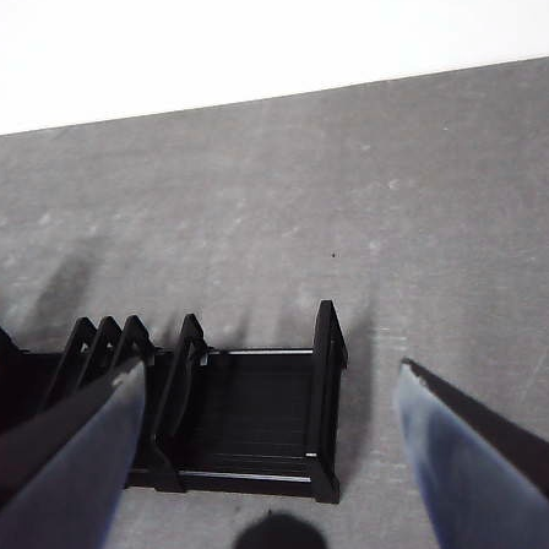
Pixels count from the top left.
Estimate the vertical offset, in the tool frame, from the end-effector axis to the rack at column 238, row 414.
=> down by 19.8cm
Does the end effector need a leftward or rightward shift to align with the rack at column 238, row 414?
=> left
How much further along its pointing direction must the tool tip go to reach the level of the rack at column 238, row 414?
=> 25.3cm
